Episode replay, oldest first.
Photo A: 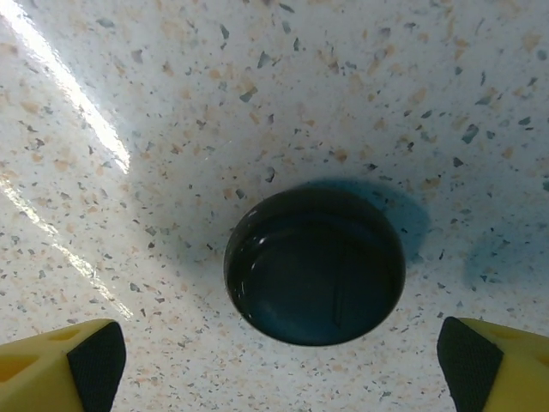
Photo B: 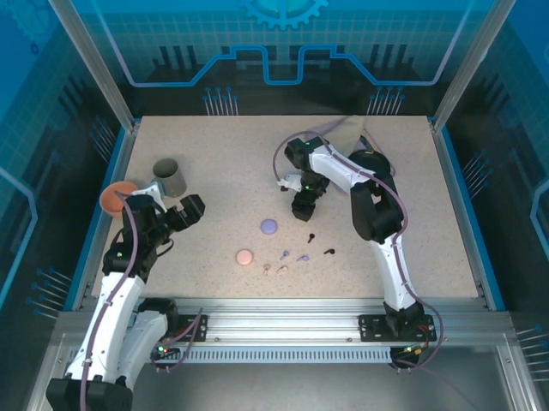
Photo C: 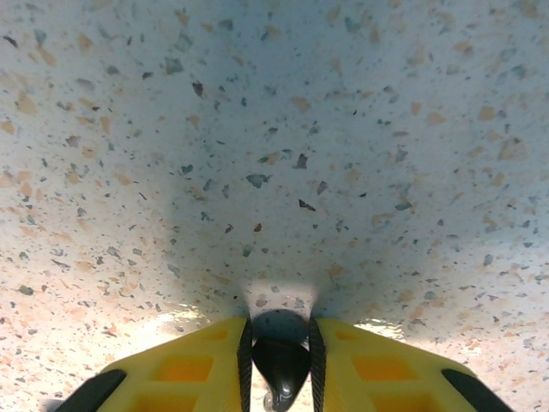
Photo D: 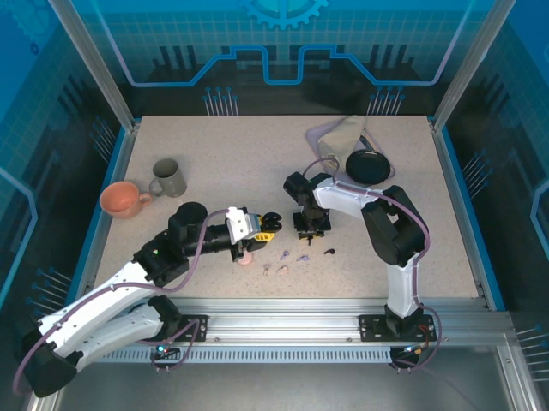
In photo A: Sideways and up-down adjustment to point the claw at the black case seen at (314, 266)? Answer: right: 0.008 m, up: 0.022 m
